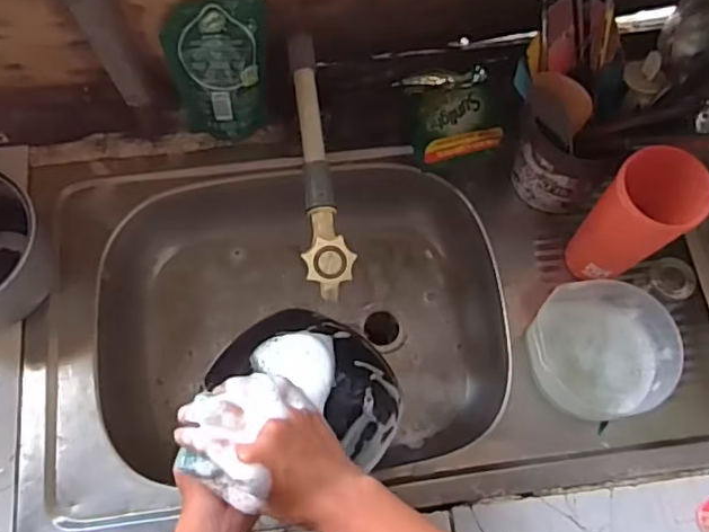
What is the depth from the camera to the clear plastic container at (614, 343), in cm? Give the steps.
Edge pixels: (526, 351), (683, 351)
Real span across the line of sight ≈ 17.1 cm
Span in the image = 683 - 526 = 157 px
Focal length ≈ 640 px
Distance = focal length · real span / span in the image = 640 · 17.1 / 157 = 69.7 cm
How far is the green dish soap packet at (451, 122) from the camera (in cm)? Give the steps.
Edge pixels: (440, 70), (459, 160)
Real span across the line of sight ≈ 11.5 cm
Span in the image = √((459 - 440)² + (160 - 70)²) = 92 px
Distance = focal length · real span / span in the image = 640 · 11.5 / 92 = 80.0 cm
